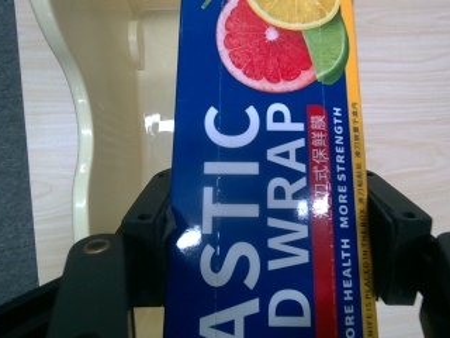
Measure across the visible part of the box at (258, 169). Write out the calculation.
Actual span ≈ 5.3 cm
Endpoints: (173, 169), (364, 169)
Span in the image = 364 − 173 = 191 px
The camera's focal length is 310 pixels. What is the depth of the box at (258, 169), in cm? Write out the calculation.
Depth = focal length × actual span / span in the image = 310 × 5.3 / 191 = 8.6 cm
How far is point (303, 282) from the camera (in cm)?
7.8
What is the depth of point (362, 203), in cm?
8.2
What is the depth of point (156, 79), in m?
0.344
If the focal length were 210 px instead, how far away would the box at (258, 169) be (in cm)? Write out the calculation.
Depth = focal length × actual span / span in the image = 210 × 5.3 / 191 = 5.8 cm
